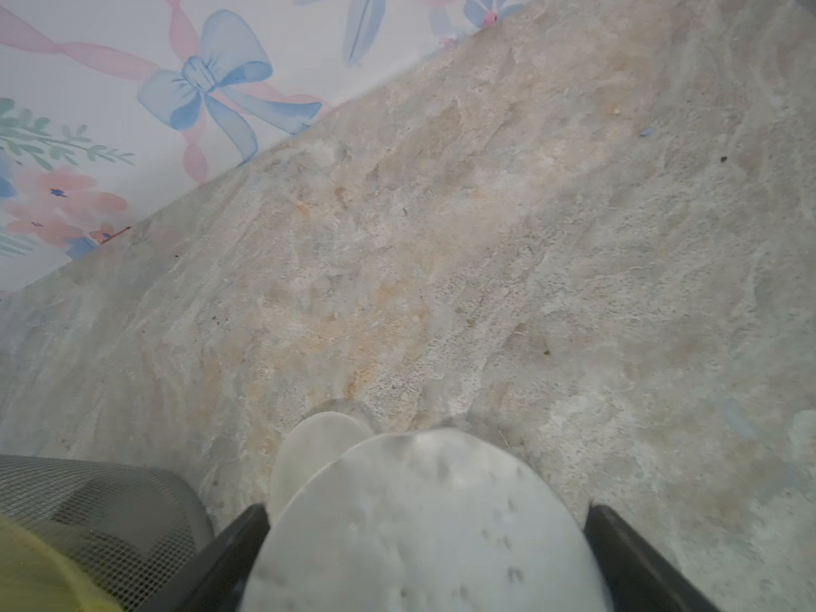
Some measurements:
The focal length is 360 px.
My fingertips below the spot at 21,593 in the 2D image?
no
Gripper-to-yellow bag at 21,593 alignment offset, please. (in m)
left 0.189, down 0.088
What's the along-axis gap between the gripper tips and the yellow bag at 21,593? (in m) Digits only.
0.029
